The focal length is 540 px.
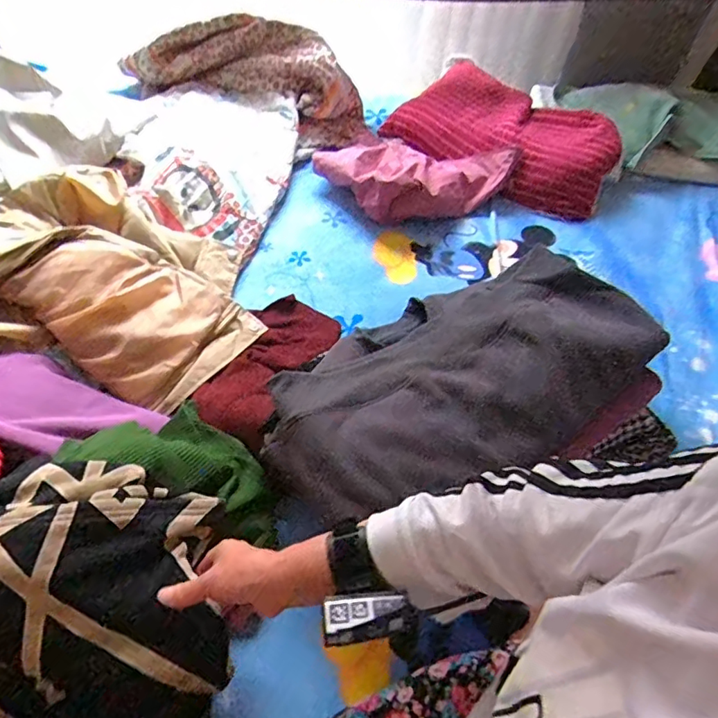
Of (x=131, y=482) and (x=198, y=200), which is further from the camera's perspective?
(x=198, y=200)

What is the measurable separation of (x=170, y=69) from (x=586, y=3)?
893 mm

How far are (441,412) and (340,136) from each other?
746 mm

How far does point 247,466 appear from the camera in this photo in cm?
63.9

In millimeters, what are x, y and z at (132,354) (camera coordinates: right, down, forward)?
(-304, -6, 724)

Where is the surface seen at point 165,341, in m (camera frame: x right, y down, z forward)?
(-0.266, -0.024, 0.739)

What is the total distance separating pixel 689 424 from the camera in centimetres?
78.3

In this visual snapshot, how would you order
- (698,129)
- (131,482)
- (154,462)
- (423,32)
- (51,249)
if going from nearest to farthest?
(131,482)
(154,462)
(51,249)
(698,129)
(423,32)

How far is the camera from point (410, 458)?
23.14 inches

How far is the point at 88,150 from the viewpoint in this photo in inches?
38.46

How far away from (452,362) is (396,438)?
0.451ft

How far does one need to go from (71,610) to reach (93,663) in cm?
8.7

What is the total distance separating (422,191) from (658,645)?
856mm

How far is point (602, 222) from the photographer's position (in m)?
1.067

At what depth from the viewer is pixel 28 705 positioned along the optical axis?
1.570 feet

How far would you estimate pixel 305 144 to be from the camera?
1.108 m

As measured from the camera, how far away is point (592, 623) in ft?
0.904

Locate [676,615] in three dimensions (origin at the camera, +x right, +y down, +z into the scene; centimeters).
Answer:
(14.2, 11.5, 24.1)

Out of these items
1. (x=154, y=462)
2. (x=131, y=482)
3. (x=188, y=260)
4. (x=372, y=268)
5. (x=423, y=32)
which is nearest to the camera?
(x=131, y=482)

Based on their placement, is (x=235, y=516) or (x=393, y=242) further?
(x=393, y=242)

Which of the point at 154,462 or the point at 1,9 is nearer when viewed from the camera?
the point at 154,462

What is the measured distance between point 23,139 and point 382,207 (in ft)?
2.159

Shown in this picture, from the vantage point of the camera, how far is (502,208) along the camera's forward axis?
1.068 metres
